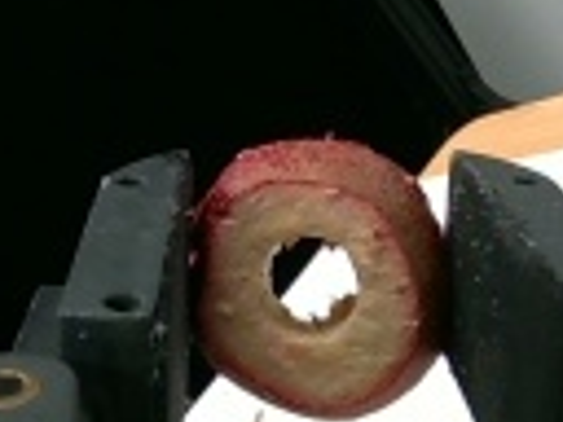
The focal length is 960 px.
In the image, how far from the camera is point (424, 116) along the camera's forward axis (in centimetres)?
178.2

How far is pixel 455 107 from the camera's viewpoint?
174.9cm

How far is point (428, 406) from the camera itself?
1.335ft

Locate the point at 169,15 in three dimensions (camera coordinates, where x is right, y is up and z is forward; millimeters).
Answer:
(-193, 334, 1609)

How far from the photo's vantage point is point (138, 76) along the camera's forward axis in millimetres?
1566

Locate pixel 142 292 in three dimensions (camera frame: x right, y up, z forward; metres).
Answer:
(-0.011, -0.007, 0.078)

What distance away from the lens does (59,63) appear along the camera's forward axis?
58.51 inches

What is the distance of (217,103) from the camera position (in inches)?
64.75

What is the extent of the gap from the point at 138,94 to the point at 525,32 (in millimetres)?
823

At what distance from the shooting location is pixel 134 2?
1575 millimetres

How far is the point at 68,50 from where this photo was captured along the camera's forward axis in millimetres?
1498

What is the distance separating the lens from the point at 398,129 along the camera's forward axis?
5.878ft

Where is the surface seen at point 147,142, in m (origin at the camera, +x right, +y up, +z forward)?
(-0.223, 0.113, 1.563)

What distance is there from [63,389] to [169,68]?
1.560 meters
